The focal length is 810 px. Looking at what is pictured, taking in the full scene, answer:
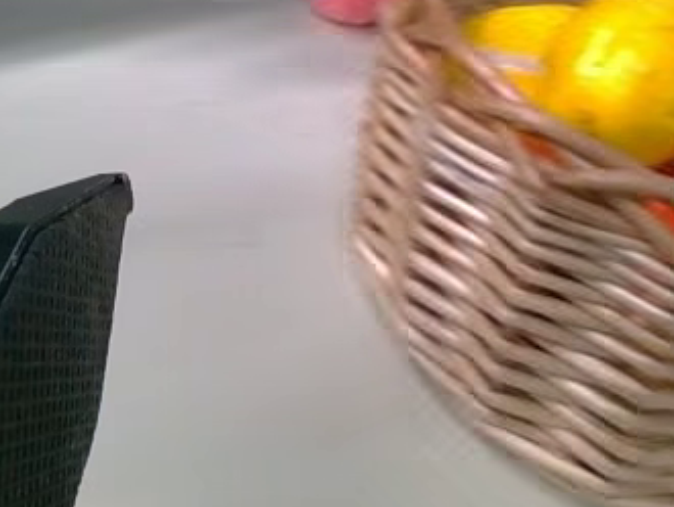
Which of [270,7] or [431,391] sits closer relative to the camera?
[431,391]

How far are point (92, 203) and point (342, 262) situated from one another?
18.5 centimetres

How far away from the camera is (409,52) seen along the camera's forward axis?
207mm

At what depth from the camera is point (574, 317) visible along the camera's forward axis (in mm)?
188

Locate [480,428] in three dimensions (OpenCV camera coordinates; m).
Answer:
(0.039, 0.047, 0.225)

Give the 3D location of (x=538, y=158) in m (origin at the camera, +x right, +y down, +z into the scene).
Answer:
(0.044, -0.021, 0.175)

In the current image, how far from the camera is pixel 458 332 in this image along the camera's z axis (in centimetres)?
21.9

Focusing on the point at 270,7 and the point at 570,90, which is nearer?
the point at 570,90

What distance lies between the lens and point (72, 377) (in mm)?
81

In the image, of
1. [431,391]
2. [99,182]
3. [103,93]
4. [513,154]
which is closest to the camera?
[99,182]

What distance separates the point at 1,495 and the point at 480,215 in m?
0.144

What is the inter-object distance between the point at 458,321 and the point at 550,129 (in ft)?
0.217

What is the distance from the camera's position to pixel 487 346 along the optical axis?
21.3cm

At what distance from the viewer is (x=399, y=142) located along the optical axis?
0.224 metres

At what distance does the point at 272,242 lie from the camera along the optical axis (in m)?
0.274

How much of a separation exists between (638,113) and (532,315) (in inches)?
2.65

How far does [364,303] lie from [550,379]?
7.2cm

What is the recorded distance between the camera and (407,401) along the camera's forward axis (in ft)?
0.760

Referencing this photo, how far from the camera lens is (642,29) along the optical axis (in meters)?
0.218

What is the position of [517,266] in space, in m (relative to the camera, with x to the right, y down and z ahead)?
(0.042, 0.003, 0.190)

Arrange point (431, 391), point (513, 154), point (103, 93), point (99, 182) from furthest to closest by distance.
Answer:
point (103, 93) → point (431, 391) → point (513, 154) → point (99, 182)

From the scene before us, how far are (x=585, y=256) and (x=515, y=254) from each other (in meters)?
0.017

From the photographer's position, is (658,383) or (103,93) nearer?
(658,383)
